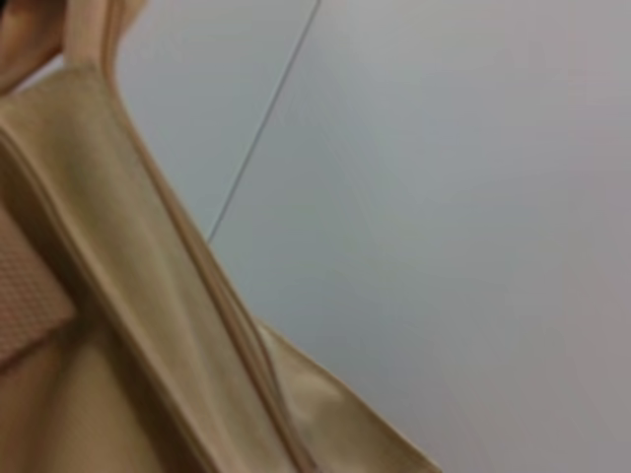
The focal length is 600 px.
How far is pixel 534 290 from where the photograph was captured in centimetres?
40.0

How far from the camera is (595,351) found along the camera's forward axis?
0.37m

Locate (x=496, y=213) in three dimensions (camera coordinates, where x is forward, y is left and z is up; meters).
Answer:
(0.427, -0.124, 0.018)

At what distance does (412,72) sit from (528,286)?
199mm

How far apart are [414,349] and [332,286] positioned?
81 millimetres

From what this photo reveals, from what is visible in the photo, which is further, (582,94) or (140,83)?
(140,83)

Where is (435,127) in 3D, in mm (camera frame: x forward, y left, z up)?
(466, -88, 86)

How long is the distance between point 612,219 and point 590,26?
0.486ft

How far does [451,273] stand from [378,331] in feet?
0.22

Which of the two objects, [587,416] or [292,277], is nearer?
[587,416]

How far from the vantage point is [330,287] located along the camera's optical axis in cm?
46.3

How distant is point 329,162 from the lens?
1.617 feet

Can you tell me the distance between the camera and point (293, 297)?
1.553ft

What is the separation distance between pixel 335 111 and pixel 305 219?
96mm

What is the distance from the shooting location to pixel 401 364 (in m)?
0.42

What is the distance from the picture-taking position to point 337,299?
0.46 metres

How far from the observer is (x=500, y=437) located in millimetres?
380

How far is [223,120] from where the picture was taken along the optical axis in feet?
1.81

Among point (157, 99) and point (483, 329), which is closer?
point (483, 329)

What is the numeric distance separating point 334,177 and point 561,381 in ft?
0.74

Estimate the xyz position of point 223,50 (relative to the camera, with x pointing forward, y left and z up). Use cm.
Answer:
(57.5, 9.5, 18.0)
